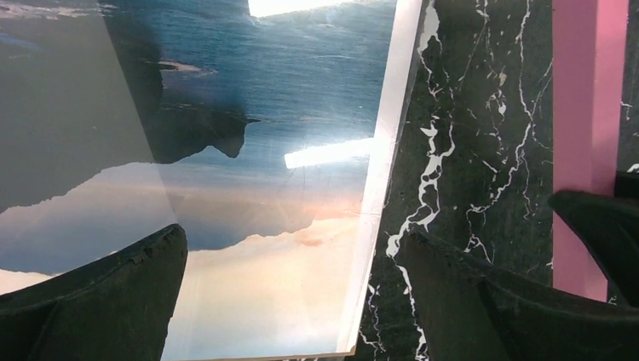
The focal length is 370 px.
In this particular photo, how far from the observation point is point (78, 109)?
0.214 metres

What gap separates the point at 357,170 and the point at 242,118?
8.8cm

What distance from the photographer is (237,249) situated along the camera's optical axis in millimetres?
267

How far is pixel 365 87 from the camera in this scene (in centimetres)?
24.5

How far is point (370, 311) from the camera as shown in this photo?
1.050ft

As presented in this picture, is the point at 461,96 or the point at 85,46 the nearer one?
the point at 85,46

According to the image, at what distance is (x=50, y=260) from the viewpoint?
241mm

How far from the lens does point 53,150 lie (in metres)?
0.219

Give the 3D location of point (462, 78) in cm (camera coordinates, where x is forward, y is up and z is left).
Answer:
(26.2, 7.1, -9.9)

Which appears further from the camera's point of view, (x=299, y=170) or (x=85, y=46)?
(x=299, y=170)

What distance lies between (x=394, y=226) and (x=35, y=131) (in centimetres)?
25.4

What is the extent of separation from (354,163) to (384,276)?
0.107 meters

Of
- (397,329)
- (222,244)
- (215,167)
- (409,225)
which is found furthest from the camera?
(397,329)

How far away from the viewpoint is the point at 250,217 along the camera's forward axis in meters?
0.260

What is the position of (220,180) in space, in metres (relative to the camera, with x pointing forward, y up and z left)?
(0.245, 0.000, 0.067)

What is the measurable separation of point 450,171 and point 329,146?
0.328ft

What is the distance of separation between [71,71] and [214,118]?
0.280 ft

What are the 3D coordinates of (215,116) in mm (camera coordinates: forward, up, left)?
(230, 41, 66)

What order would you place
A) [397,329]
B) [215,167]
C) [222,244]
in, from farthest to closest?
[397,329]
[222,244]
[215,167]

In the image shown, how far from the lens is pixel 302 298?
0.968 ft

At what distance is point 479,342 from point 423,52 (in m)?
0.205

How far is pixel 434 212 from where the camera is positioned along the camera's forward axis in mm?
297

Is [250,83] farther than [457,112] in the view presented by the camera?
No
